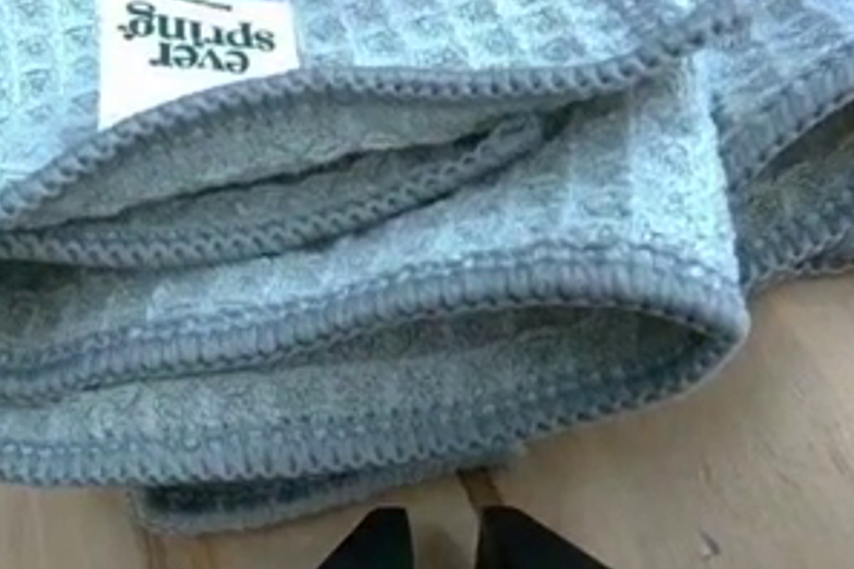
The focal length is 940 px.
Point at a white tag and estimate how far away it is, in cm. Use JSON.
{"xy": [188, 41], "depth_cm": 9.6}
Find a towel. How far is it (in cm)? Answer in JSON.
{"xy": [257, 303], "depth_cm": 9.5}
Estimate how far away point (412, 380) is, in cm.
10.0
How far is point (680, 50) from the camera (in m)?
0.095
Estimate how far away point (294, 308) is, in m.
0.093
